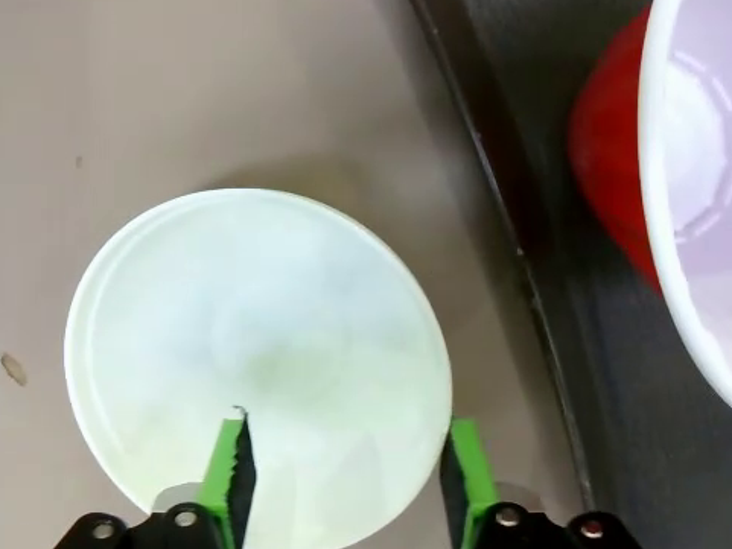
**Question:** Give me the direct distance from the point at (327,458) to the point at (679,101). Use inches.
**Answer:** It comes to 7 in.

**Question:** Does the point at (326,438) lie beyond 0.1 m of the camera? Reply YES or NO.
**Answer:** YES

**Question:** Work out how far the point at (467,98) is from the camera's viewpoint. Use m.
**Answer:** Its depth is about 0.17 m.

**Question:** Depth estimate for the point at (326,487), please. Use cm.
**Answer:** It's 17 cm away.

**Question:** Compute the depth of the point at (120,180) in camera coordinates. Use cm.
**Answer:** Roughly 18 cm from the viewpoint.

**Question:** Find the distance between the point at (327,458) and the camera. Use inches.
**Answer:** 7 in from the camera.

